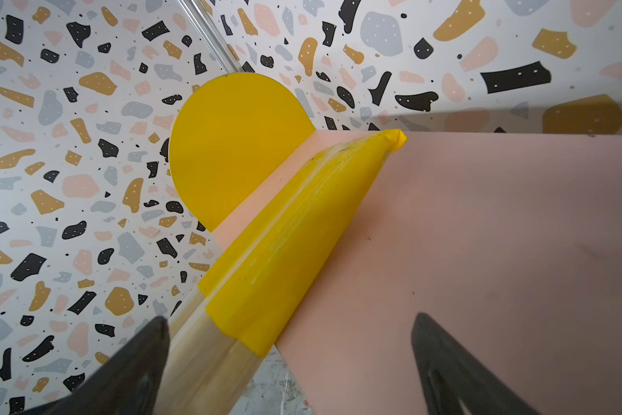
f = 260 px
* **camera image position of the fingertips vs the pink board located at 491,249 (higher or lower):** lower
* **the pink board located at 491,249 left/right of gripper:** right
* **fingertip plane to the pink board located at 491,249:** 40 millimeters
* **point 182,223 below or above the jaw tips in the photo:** above
